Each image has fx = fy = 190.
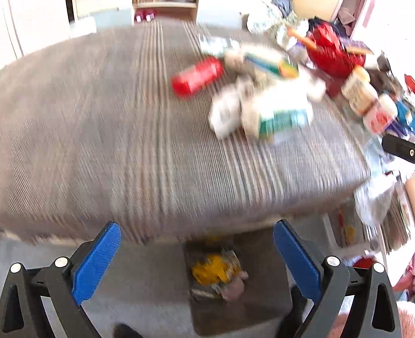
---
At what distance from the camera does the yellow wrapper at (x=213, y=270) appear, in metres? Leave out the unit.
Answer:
0.427
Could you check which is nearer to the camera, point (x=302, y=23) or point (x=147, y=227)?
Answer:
point (x=147, y=227)
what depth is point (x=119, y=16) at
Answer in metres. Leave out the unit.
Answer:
0.971
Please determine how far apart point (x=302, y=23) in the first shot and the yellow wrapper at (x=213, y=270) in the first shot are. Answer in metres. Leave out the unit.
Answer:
1.782
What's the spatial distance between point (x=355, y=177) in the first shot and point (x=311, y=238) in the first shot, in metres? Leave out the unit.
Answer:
0.430
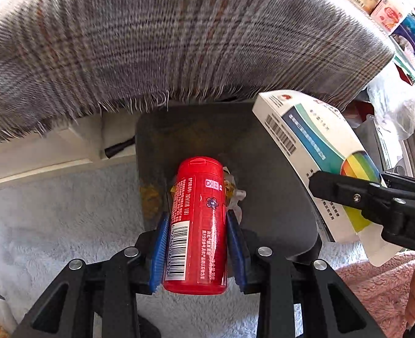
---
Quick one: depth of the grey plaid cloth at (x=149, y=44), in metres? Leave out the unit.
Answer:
0.113
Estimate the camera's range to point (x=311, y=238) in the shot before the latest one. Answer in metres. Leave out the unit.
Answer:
0.582
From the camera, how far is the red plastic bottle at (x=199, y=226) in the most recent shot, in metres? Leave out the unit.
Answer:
0.098
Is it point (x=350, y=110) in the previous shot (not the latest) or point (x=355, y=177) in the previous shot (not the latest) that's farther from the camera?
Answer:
point (x=350, y=110) in the previous shot (not the latest)
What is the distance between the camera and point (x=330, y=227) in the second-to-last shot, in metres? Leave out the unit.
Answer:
0.614
